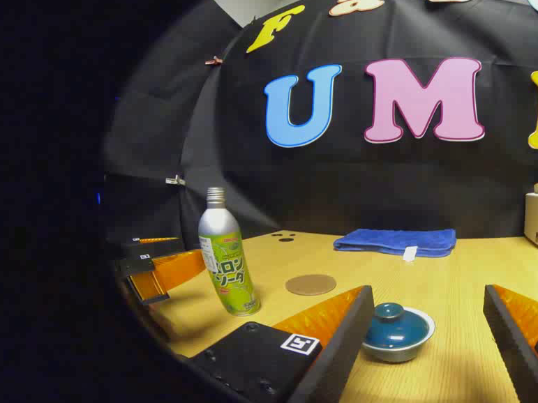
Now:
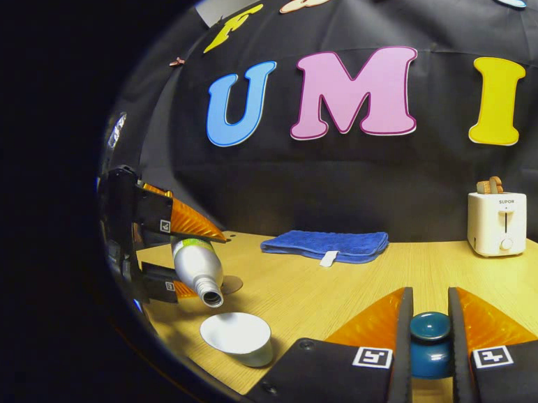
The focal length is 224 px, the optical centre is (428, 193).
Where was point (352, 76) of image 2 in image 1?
[423, 84]
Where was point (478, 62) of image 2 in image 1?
[534, 75]
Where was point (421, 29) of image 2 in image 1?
[480, 41]
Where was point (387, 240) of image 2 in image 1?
[455, 237]
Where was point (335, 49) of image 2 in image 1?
[402, 57]
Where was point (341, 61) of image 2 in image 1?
[410, 69]
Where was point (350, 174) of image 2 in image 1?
[422, 176]
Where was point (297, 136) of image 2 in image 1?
[372, 139]
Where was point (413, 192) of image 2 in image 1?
[480, 192]
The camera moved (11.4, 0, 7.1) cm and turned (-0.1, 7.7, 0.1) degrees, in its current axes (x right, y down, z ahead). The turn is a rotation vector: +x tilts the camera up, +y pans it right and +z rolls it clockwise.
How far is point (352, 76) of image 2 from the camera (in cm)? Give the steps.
Match in image 1: (423, 84)
Lens distortion: too large to triangulate
Depth ≈ 53.7 cm
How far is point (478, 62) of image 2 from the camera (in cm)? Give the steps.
Match in image 1: (534, 75)
Lens distortion: too large to triangulate
Depth ≈ 53.7 cm
